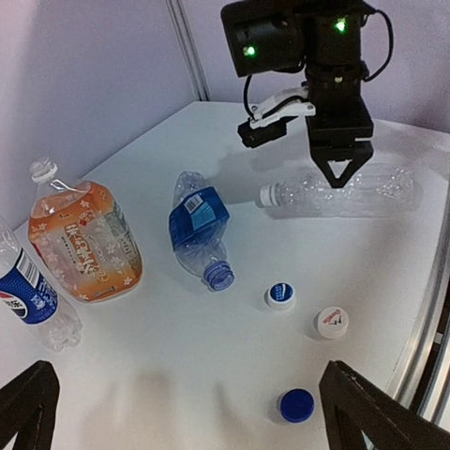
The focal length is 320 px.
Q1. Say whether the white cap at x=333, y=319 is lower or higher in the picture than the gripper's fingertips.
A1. higher

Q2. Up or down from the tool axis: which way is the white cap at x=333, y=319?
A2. down

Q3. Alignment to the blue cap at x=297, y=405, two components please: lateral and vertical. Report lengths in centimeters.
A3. 9.5 cm right / 16.0 cm down

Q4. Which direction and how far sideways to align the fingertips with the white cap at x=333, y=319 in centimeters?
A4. 14.3 cm right

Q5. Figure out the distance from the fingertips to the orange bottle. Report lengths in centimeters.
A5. 28.4 cm

